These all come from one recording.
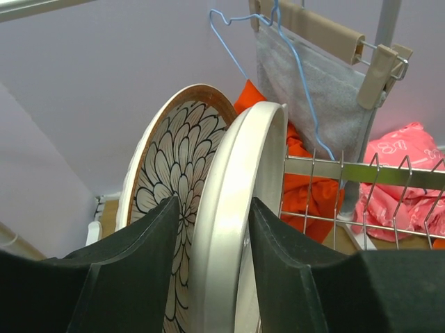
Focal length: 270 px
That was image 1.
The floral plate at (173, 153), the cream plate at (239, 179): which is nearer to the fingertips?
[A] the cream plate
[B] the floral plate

A

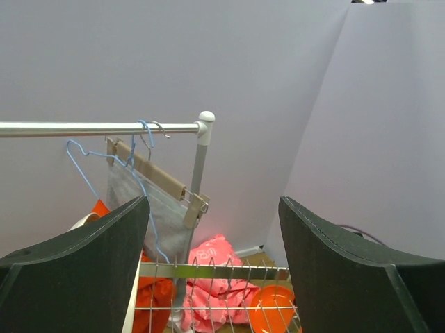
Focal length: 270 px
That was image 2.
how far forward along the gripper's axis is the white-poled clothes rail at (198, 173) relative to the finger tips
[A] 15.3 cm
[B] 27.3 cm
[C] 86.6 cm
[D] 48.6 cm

B

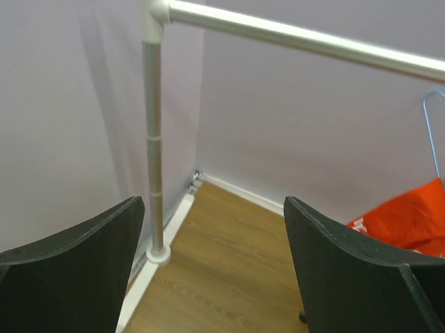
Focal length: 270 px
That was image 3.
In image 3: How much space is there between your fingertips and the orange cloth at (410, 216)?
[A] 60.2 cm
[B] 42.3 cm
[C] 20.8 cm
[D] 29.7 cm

B

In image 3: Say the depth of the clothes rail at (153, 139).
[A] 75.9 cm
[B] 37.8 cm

B

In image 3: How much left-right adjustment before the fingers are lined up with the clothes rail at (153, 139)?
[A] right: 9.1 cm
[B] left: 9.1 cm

B

